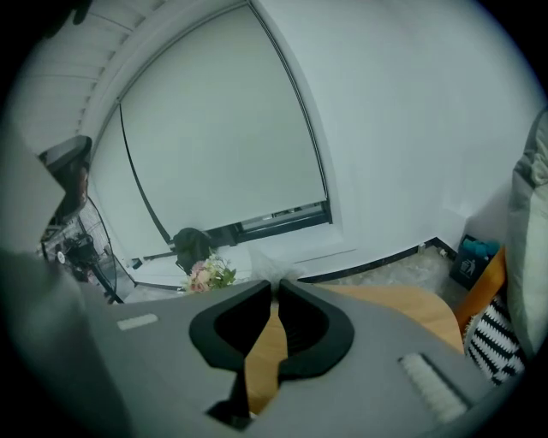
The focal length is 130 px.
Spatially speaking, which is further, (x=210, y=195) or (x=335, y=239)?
(x=210, y=195)

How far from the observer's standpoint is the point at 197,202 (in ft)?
3.275

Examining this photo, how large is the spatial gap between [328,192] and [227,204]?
761 mm

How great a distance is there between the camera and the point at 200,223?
1.083 metres

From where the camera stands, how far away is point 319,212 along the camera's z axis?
3.897 feet

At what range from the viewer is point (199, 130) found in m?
0.759

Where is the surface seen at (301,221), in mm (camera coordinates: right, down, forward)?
(236, 43, 1160)

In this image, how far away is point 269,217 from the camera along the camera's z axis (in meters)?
1.263

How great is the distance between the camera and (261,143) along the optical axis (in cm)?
77.3

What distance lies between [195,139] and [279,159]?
655 mm

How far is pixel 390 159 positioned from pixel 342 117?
1.169 ft

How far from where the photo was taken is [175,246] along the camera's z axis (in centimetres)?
105.4

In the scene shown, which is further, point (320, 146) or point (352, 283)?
point (352, 283)

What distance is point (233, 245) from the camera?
1.215m

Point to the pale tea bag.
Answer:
(267, 267)

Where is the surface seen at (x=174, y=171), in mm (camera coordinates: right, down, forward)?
(-868, -385, 903)

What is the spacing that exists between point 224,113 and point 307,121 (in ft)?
1.829
